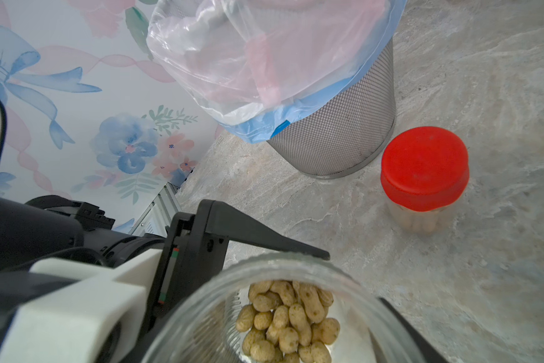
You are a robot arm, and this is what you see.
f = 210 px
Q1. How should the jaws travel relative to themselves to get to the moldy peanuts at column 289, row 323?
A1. Right: 0.000m, down: 0.003m, back: 0.004m

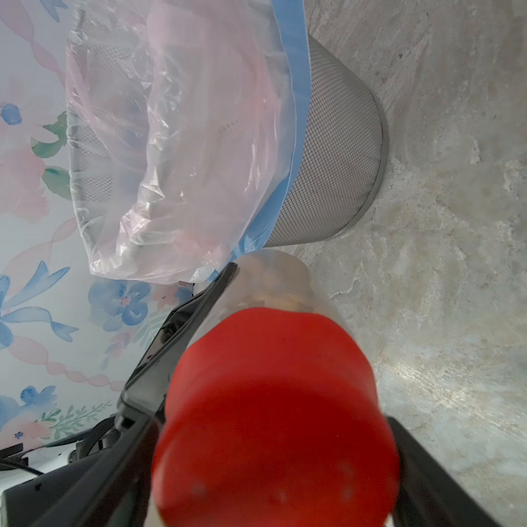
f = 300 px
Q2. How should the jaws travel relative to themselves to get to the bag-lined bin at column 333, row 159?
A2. Right: 0.057m, up: 0.045m, forward: 0.233m

